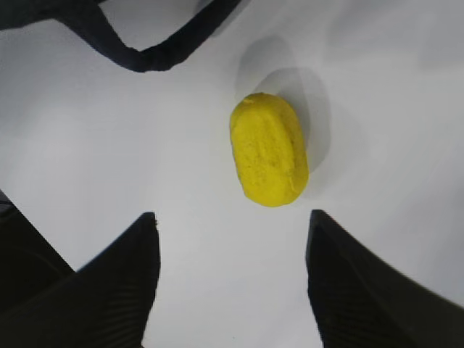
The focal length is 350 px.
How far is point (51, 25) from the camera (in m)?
0.257
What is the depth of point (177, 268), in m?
0.268
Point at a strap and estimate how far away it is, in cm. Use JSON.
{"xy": [145, 56], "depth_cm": 18.3}
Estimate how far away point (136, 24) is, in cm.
24.4
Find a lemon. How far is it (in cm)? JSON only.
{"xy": [268, 149], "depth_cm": 19.4}
